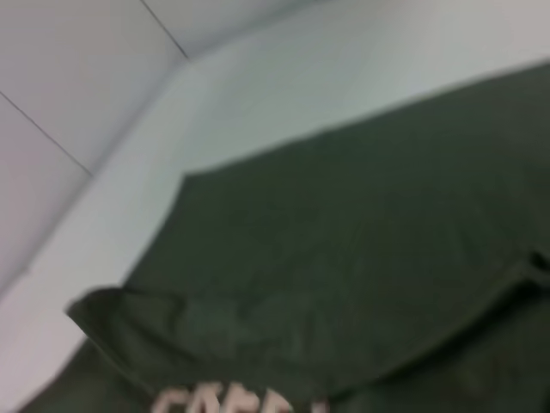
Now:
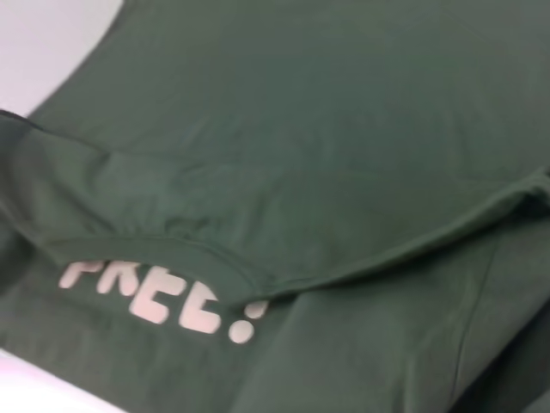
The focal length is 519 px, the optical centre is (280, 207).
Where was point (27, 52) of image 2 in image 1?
[85, 274]
